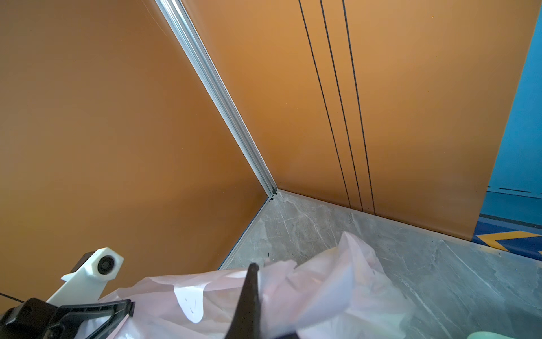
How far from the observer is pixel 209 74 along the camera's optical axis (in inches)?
23.06

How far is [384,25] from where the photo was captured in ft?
0.97

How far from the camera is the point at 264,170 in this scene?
798 mm

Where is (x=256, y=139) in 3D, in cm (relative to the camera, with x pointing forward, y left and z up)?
(71.0, 3.2, 8.6)

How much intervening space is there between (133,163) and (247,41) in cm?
40.7

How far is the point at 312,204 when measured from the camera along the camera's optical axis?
0.69 meters

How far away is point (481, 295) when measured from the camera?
0.37 m

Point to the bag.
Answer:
[337,287]

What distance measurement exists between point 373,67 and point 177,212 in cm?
60.7

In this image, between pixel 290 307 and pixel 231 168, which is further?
pixel 231 168

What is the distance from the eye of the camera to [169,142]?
1.801ft

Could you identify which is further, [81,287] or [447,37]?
[447,37]

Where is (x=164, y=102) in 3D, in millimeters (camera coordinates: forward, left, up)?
(530, 277, 162)

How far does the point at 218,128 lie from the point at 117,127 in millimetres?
277

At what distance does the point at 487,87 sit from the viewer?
0.900 ft

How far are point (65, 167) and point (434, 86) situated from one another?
719mm

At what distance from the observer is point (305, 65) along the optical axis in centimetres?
41.4

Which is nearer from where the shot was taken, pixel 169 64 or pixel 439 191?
pixel 439 191
